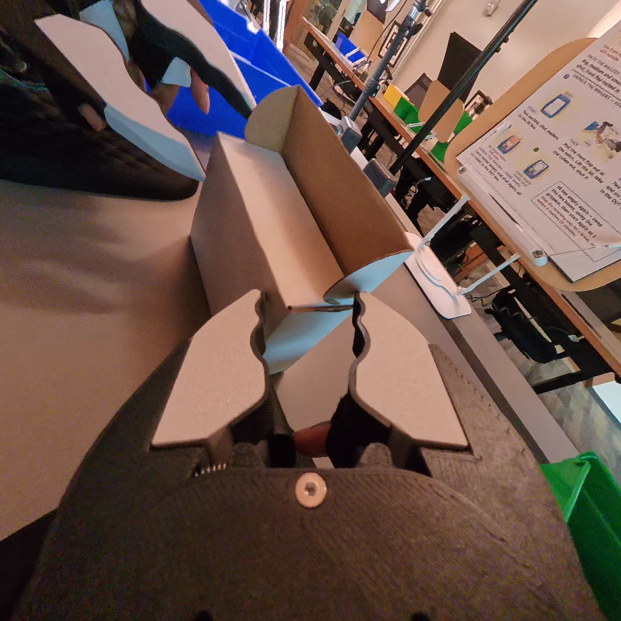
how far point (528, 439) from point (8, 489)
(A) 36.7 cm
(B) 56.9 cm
B
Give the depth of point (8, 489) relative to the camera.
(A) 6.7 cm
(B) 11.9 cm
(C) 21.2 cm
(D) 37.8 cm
B
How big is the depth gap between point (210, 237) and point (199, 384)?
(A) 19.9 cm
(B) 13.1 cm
B
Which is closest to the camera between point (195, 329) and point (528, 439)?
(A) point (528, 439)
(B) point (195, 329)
B
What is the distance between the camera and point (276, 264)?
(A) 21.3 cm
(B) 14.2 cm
B
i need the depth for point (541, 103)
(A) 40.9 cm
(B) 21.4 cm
A
